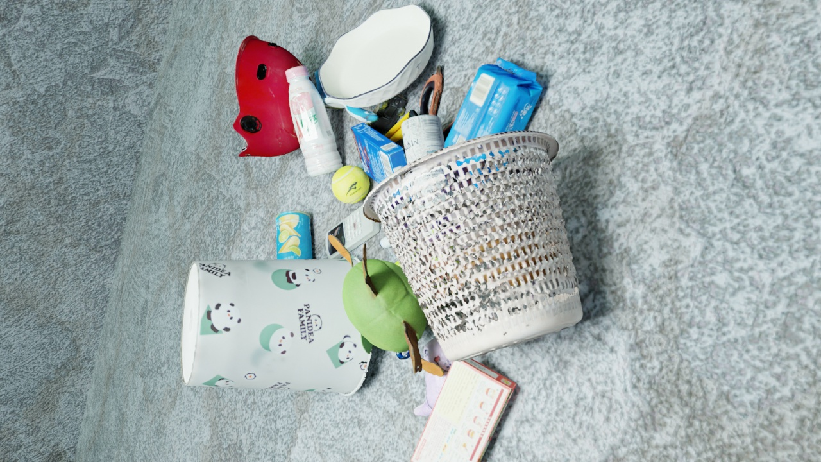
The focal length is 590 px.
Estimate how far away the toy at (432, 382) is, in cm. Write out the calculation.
Edges: (435, 338), (424, 416)
Physical size ≈ 10.3 cm
Size in the image = √((435 - 424)² + (416 - 338)²) = 79 px
Depth = focal length · physical size / size in the image = 590 · 10.3 / 79 = 76.9 cm
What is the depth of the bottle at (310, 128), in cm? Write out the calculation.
Edges: (294, 66), (326, 173)
Physical size ≈ 20.5 cm
Size in the image = √((326 - 294)² + (173 - 66)²) = 112 px
Depth = focal length · physical size / size in the image = 590 · 20.5 / 112 = 108.0 cm
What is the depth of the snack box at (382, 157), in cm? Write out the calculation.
Edges: (356, 124), (391, 175)
Physical size ≈ 9.6 cm
Size in the image = √((391 - 356)² + (175 - 124)²) = 62 px
Depth = focal length · physical size / size in the image = 590 · 9.6 / 62 = 91.4 cm
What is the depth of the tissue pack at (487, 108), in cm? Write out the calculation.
Edges: (499, 57), (459, 142)
Physical size ≈ 12.1 cm
Size in the image = √((499 - 459)² + (142 - 57)²) = 94 px
Depth = focal length · physical size / size in the image = 590 · 12.1 / 94 = 75.9 cm
